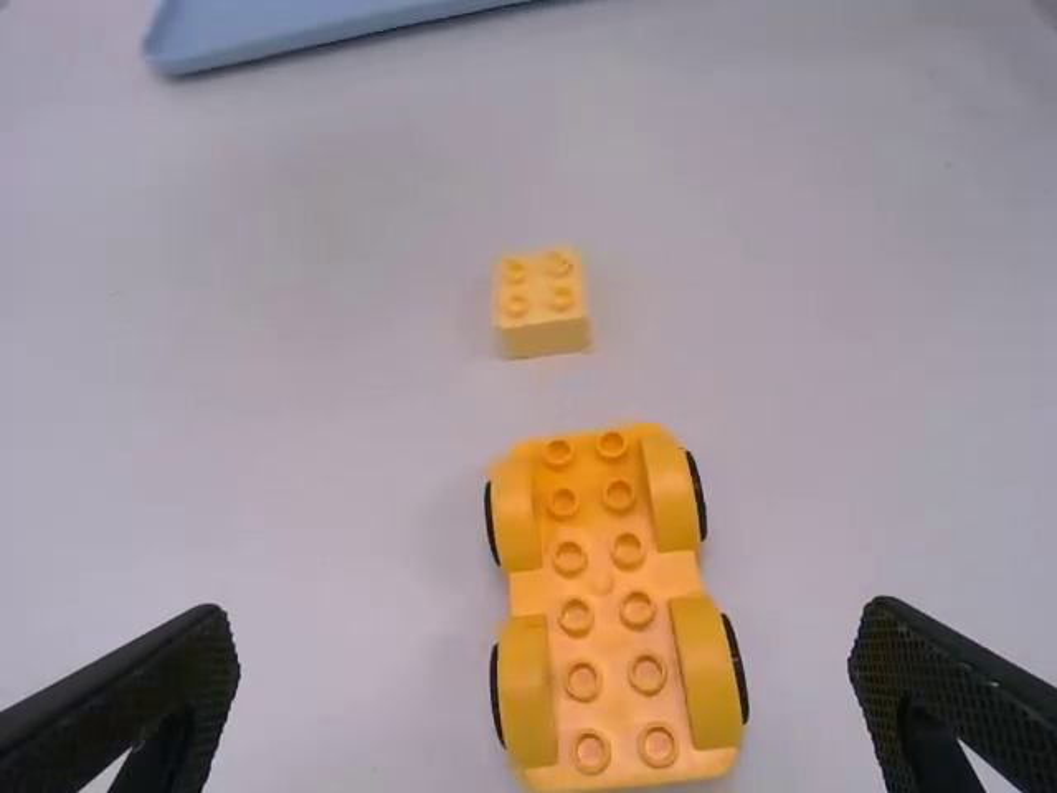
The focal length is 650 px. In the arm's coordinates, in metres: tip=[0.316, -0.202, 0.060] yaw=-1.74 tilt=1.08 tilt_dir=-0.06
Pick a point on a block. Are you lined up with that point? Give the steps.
Block: at (544, 304)
Going straight down, the gripper lands at: (610, 717)
Error right in the picture ≈ -0.015 m
Error up in the picture ≈ 0.134 m
Picture right, in the arm's axes = (cos(yaw), sin(yaw)) = (cos(-1.74), sin(-1.74)) = (-0.168, -0.986)
Picture up, in the arm's axes = (-sin(yaw), cos(yaw)) = (0.986, -0.168)
Move = error right * picture right + error up * picture up = -0.015 * (-0.168, -0.986) + 0.134 * (0.986, -0.168) = (0.135, -0.008) m
Goal = tip + move = (0.316, -0.202) + (0.135, -0.008) = (0.451, -0.210) m
Distance to move = sqrt(0.135^2 + (-0.008)^2) = 0.135 m
Lined up (within 0.02 m)? 0.135 >= 0.02, so no
